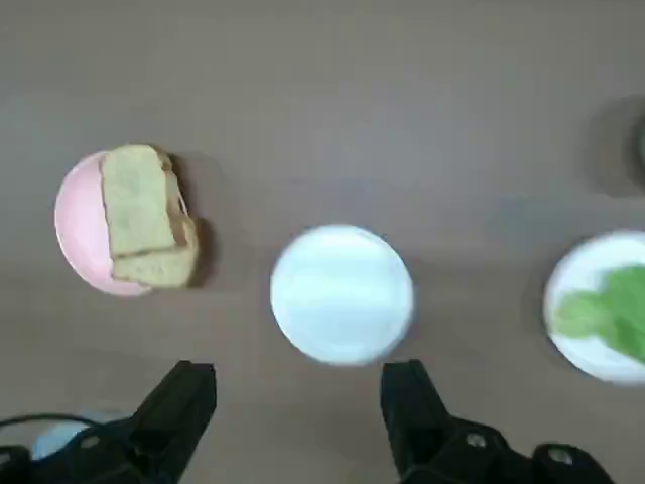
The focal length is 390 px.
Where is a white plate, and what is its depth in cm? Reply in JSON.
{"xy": [341, 284], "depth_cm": 51.8}
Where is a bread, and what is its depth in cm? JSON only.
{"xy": [144, 214], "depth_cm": 49.9}
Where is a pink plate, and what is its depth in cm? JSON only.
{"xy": [79, 212], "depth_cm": 54.7}
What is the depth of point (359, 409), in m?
0.548
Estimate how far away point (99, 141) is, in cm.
55.2
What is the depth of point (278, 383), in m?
0.559
